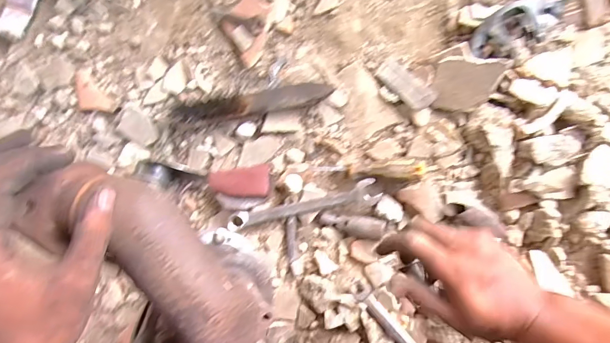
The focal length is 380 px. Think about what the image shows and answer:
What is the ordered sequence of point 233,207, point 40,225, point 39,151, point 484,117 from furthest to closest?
point 233,207, point 484,117, point 40,225, point 39,151

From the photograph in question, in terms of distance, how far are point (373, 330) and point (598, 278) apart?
11.60 inches

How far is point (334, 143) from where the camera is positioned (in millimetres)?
524

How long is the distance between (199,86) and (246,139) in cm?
10.6

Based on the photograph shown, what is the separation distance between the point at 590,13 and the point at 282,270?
53.4 centimetres

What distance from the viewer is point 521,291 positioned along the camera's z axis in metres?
0.31

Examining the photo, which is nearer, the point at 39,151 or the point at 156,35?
the point at 39,151

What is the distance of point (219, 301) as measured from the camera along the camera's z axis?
29.1 centimetres

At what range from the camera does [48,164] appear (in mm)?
228

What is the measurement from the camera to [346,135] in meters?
0.52

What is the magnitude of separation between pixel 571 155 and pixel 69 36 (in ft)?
2.39

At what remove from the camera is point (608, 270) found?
466 millimetres

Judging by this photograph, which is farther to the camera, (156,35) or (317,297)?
(156,35)

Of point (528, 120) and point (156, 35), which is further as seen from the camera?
point (156, 35)

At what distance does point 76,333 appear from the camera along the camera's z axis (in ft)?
0.78

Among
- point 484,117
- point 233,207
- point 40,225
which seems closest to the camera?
point 40,225

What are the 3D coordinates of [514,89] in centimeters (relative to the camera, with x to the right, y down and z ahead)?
(26.4, -10.3, 47.3)

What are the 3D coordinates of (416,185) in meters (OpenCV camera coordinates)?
(0.147, 0.019, 0.498)

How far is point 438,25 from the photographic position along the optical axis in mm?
512

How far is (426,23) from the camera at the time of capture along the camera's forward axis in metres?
0.52

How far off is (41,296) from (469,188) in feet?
1.52

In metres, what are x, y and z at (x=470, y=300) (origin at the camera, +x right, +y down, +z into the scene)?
(0.133, 0.104, 0.303)

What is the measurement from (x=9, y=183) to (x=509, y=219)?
526 millimetres
